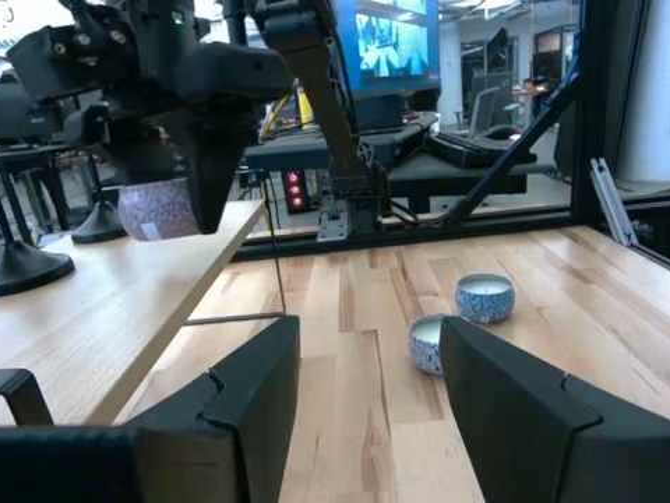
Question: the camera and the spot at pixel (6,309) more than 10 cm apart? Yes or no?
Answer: Yes

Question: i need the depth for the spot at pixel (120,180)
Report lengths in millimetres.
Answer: 304 mm

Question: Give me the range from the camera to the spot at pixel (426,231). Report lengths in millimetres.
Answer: 774 mm

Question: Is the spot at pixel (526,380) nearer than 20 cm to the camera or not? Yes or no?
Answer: Yes

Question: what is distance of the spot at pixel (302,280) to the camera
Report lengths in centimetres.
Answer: 66.5 cm

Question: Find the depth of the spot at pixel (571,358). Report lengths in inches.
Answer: 16.5 in

